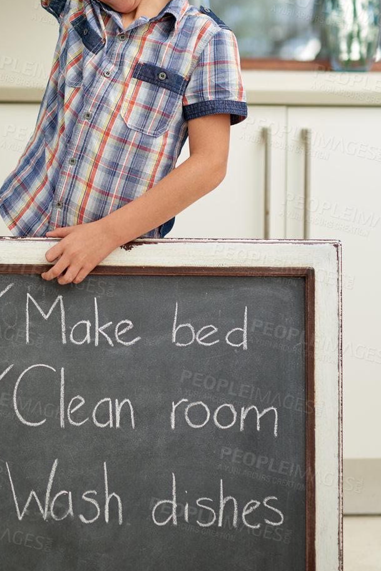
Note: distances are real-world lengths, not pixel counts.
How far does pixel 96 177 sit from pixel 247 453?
443 mm

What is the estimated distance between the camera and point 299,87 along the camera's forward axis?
1.82 m

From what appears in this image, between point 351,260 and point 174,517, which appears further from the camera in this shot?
point 351,260

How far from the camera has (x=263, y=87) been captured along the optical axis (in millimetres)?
1806

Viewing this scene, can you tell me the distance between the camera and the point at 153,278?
49.4 inches

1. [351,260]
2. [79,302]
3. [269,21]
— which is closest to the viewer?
[79,302]

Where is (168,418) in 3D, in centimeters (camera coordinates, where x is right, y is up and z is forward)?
(-3, -18, 127)

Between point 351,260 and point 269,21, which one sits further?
point 269,21

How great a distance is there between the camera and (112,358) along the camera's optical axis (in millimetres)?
1258

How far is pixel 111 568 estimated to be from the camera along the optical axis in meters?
1.27

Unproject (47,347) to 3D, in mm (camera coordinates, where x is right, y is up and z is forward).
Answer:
(-196, -84, 1250)

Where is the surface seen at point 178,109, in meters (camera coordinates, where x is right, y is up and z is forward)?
(-0.02, 0.25, 1.27)

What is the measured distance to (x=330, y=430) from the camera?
129 centimetres

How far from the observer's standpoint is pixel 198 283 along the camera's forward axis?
1.26 m

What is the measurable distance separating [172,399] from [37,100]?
0.74m

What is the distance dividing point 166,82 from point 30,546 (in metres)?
0.67

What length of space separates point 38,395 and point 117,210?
0.91ft

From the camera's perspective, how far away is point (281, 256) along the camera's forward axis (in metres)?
1.28

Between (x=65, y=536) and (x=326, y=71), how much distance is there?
1.41 m

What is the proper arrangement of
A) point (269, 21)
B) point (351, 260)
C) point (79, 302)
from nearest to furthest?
point (79, 302) → point (351, 260) → point (269, 21)

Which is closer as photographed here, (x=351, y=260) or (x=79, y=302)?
(x=79, y=302)

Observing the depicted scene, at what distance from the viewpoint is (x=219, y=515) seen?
128 centimetres

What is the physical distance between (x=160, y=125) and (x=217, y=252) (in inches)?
7.8
